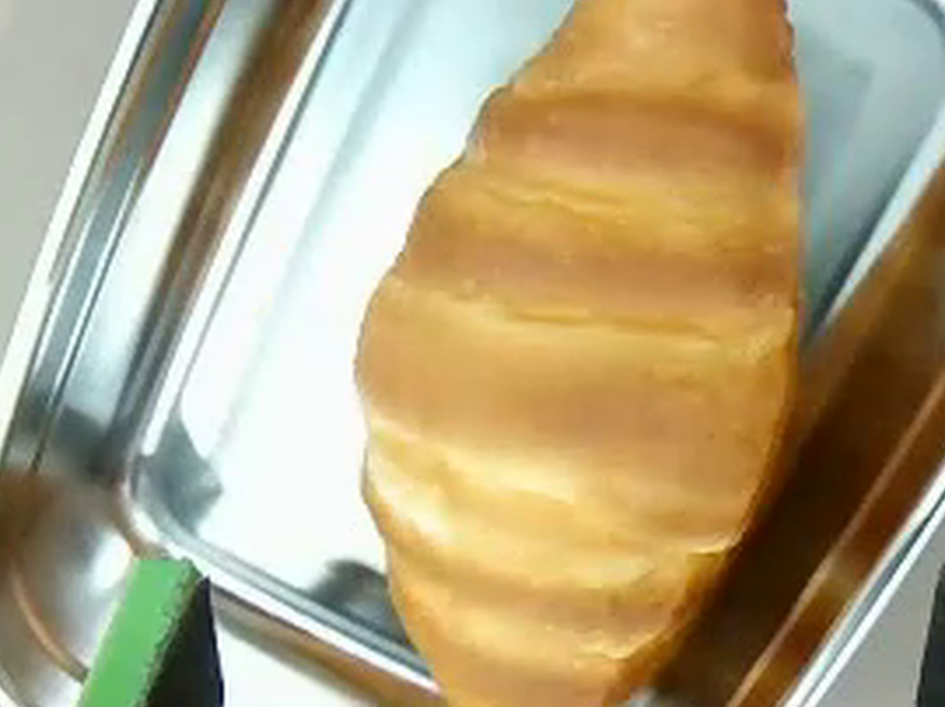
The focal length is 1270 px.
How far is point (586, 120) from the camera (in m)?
0.181
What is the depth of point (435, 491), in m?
0.187
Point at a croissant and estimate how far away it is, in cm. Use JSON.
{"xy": [589, 330], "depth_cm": 17.7}
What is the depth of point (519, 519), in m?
0.182
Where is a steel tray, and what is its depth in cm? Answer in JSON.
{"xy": [120, 299], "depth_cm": 19.5}
